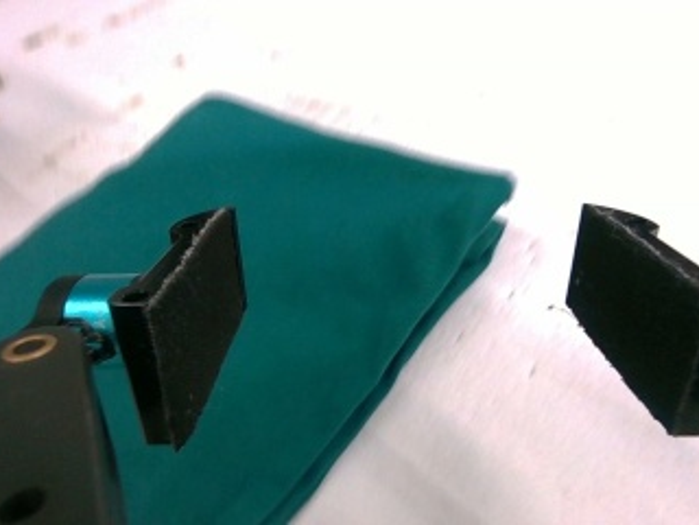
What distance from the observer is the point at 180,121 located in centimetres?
29.1

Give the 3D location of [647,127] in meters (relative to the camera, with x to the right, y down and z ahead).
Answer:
(0.153, -0.069, 0.236)

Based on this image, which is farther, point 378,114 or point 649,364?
point 378,114

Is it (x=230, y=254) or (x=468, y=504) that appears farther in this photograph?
(x=468, y=504)

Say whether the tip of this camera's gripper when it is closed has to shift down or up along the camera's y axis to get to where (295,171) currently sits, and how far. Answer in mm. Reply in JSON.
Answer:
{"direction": "up", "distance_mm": 53}

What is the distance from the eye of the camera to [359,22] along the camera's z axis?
355 millimetres

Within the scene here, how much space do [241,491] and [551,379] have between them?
114 mm

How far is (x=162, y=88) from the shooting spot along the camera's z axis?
13.31 inches

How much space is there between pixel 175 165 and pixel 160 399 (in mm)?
215

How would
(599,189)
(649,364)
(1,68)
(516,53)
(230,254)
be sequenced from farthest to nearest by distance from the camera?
(1,68) > (516,53) > (599,189) > (230,254) > (649,364)

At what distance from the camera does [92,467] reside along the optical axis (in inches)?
2.00

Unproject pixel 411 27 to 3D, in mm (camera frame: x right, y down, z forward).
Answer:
(45, -169, 338)

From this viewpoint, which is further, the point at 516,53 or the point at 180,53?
the point at 180,53

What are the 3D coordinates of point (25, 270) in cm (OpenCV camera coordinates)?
(-15.7, 0.4, 23.5)

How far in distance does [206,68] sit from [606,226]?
0.324 meters

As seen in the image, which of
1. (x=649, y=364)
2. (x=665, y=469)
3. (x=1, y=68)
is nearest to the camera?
(x=649, y=364)

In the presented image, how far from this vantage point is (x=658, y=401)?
0.081 m

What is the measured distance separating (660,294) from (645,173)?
170 millimetres

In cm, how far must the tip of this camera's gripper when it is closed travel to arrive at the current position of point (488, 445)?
7.8

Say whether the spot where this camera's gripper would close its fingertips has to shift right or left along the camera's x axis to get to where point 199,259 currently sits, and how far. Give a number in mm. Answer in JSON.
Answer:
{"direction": "left", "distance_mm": 42}

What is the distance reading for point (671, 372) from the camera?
0.078 meters

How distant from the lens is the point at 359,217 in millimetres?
221

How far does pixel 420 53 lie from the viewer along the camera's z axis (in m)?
0.314

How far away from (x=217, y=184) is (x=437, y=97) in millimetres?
138

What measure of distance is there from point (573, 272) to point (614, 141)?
0.533 ft

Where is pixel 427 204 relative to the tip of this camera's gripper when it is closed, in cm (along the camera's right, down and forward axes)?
(2.2, -3.3, 10.3)

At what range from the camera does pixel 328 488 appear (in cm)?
15.7
